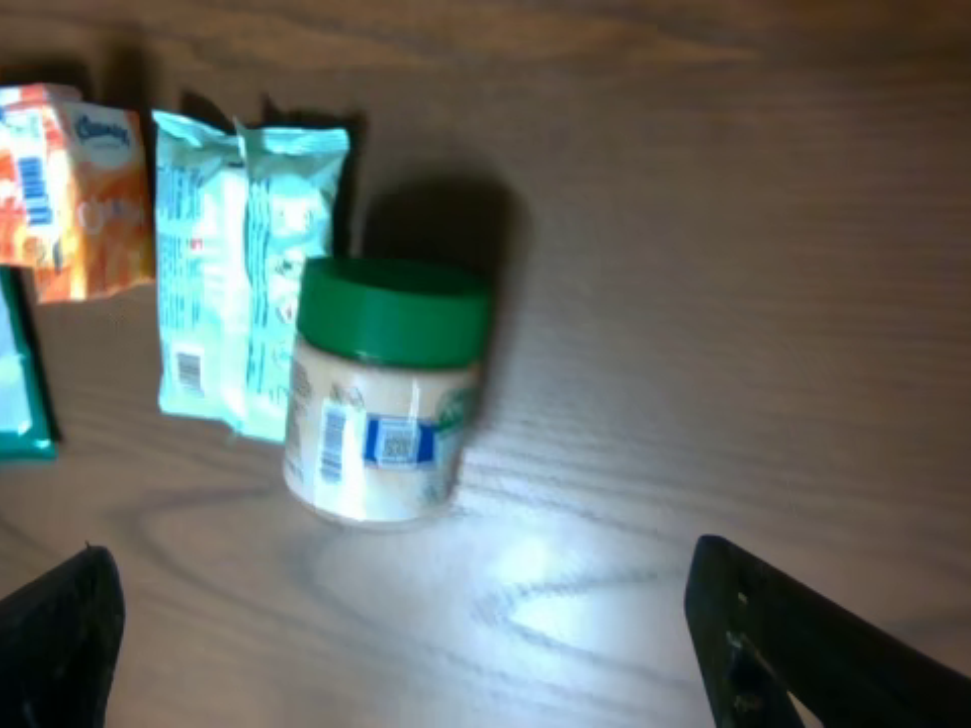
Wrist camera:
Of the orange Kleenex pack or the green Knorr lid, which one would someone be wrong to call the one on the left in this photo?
the green Knorr lid

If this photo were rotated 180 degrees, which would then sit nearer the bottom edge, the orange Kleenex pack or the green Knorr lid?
the orange Kleenex pack

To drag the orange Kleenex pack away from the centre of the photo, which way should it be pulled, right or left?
left

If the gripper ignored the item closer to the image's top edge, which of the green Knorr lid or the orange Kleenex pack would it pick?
the green Knorr lid

